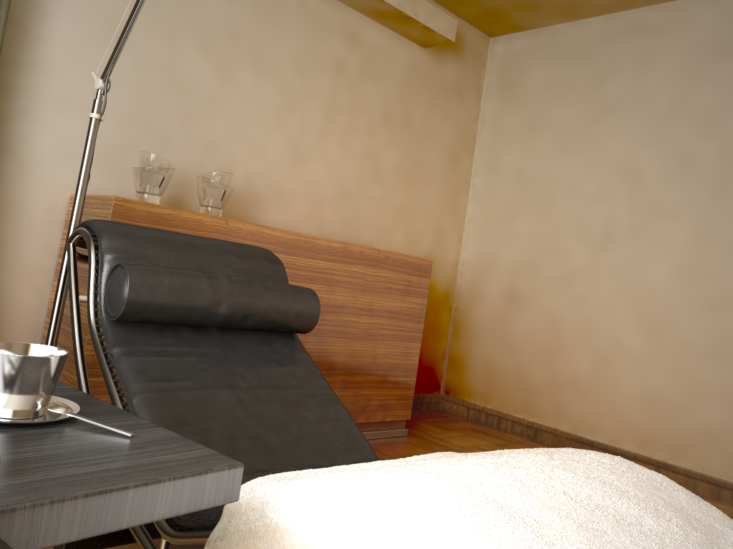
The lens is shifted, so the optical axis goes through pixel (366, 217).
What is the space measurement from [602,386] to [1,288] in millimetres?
2829

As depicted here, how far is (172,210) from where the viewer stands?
88.8 inches

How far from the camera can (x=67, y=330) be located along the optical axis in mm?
2195

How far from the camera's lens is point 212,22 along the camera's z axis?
2.83m

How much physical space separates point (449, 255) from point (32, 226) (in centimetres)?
247

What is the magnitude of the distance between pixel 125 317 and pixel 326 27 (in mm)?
2259

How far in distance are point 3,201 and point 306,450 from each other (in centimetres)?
158

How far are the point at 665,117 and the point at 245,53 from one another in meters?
2.18

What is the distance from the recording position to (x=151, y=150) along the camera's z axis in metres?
2.65

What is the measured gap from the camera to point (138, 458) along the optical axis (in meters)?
0.69

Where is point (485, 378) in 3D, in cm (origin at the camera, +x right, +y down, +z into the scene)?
(72, 98, 383)

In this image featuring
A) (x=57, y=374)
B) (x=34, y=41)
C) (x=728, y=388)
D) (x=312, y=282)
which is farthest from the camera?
(x=728, y=388)

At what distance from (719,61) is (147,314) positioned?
3045 millimetres

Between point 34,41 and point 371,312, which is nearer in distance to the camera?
point 34,41

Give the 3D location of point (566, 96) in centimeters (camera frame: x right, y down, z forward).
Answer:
(119, -72, 377)

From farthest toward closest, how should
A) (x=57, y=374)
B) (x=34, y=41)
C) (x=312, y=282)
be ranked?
(x=312, y=282)
(x=34, y=41)
(x=57, y=374)

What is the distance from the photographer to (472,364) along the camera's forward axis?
3.91m

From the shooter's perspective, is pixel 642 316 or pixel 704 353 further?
pixel 642 316

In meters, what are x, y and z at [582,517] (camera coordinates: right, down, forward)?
(0.27, 0.38, 0.79)

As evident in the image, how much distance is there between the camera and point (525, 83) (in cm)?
400

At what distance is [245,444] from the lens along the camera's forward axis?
1.32 metres

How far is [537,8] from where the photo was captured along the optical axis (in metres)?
3.73

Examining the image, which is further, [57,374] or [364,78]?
[364,78]
